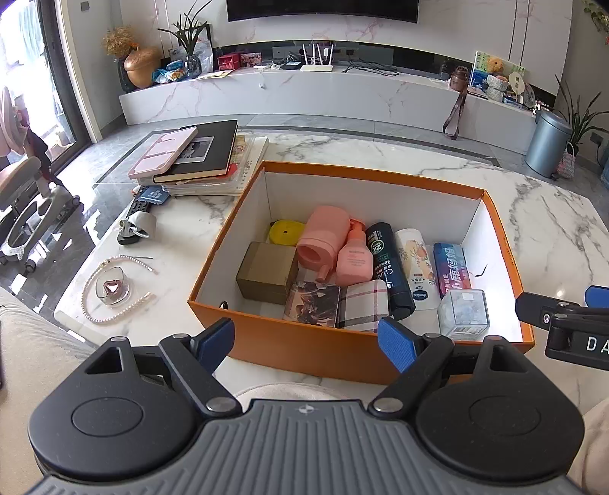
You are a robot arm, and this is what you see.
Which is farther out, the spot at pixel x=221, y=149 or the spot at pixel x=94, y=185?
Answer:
The spot at pixel x=94, y=185
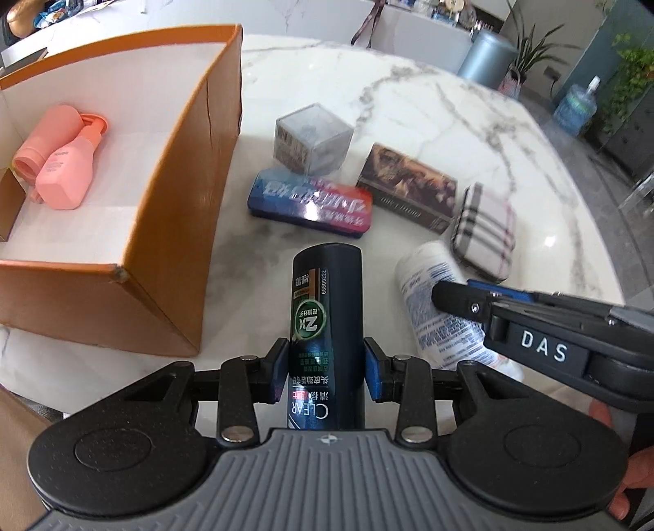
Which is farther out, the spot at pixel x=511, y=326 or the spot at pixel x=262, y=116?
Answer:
The spot at pixel x=262, y=116
